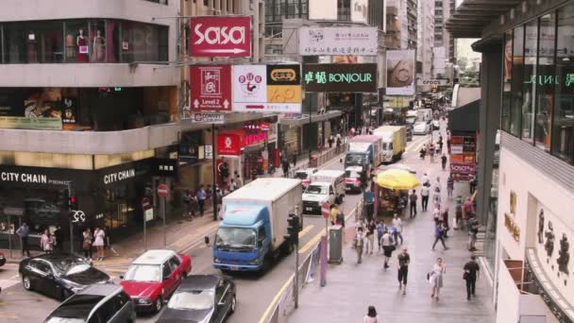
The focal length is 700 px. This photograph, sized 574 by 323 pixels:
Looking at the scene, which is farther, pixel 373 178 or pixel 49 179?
pixel 373 178

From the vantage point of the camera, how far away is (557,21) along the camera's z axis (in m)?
13.7

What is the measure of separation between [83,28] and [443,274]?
18078mm

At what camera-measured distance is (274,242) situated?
26.9m

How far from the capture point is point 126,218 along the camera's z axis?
33875mm

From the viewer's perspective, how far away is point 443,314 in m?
21.2

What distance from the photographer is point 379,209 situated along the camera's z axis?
37.3 metres

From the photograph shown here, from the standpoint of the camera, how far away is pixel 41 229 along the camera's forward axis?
3153 cm

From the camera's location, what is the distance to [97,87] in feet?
100

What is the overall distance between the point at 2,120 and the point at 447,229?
68.9 ft

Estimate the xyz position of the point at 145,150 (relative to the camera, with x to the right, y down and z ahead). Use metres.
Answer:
(-6.64, -0.51, 32.81)

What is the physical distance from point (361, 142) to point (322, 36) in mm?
9928

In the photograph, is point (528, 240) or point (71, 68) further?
point (71, 68)

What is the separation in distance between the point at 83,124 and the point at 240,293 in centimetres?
1211

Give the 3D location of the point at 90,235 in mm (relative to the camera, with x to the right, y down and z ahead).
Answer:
(-8244, 3104, 29219)

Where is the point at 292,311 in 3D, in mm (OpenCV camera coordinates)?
(160, 4605, 21469)

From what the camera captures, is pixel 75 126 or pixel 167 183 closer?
pixel 75 126

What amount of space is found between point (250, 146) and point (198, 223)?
13.2m

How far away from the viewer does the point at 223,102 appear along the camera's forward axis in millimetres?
34406

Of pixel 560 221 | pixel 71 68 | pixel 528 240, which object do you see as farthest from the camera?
pixel 71 68

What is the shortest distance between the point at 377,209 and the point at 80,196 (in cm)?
1510

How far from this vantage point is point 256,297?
23.6 m

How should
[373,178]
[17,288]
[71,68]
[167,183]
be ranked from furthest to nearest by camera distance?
[373,178]
[167,183]
[71,68]
[17,288]
